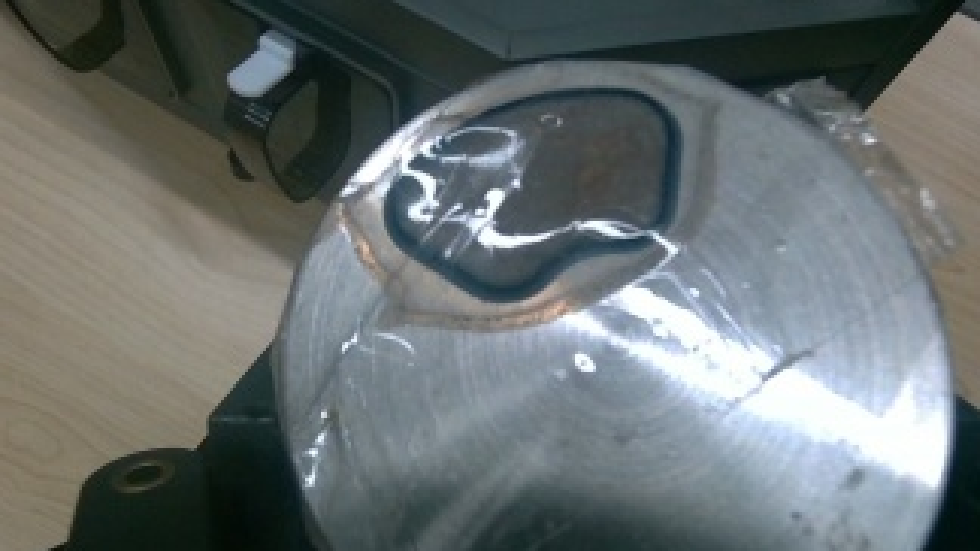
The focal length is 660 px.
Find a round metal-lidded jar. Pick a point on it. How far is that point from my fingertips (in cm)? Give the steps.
Where the fingertips would meet: at (559, 334), depth: about 11.2 cm
Round metal-lidded jar: at (615, 355), depth: about 7.2 cm
Ahead = object depth - fingertip depth = 7.2 - 11.2 = -4.0 cm
Right of the fingertips: about 0.3 cm
Down from the fingertips: about 0.0 cm
Total distance = sqrt(ahead^2 + right^2 + down^2) = sqrt((-4.0)^2 + 0.3^2 + 0.0^2) = 4.0 cm
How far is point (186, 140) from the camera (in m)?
0.316
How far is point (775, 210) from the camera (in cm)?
7.7
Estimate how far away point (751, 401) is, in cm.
7.0
